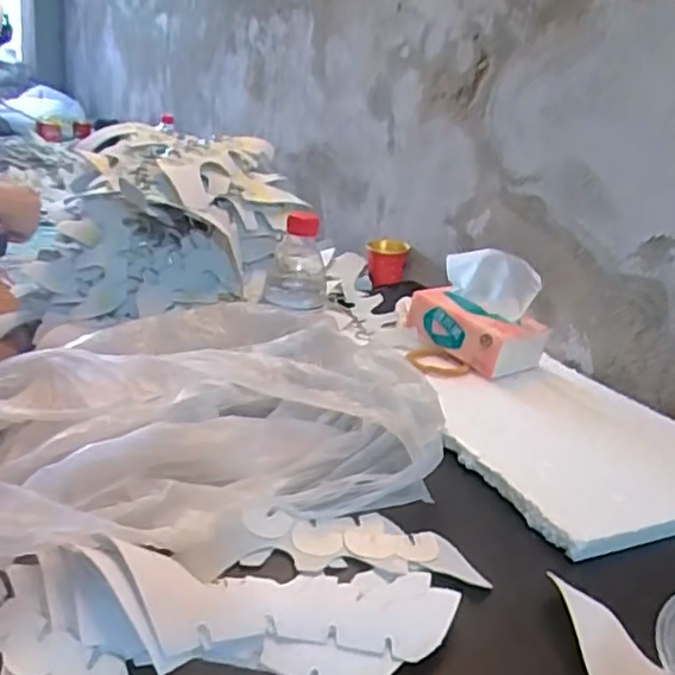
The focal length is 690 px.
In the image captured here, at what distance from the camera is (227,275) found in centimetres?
73.4

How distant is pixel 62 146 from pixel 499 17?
1056 millimetres

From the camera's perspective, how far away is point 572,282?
827 millimetres

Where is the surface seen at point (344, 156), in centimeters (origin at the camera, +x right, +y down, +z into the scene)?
(1.1, -31.8, 120.8)

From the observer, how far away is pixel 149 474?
47.6cm

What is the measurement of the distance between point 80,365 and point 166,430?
121 mm

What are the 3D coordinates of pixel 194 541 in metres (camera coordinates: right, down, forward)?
(-0.088, 0.125, 0.423)

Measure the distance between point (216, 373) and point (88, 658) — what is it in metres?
0.24

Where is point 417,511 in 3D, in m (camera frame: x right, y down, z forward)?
(0.062, 0.135, 0.535)

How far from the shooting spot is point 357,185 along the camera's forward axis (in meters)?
1.19

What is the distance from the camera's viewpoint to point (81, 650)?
0.36 meters

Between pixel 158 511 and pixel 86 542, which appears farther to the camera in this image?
pixel 158 511

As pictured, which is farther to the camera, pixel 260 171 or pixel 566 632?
pixel 260 171

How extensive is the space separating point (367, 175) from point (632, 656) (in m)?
0.90

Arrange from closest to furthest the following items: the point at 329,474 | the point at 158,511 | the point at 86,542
the point at 86,542 → the point at 158,511 → the point at 329,474

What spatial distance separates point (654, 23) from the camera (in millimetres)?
696

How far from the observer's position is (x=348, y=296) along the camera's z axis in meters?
0.88

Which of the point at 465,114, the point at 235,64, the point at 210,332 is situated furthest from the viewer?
the point at 235,64

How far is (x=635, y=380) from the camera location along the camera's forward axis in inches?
29.96

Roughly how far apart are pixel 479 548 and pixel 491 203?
1.757ft

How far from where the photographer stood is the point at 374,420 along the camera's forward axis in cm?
52.9

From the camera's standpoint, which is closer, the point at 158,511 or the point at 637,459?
the point at 158,511

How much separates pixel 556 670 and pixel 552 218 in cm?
56.6
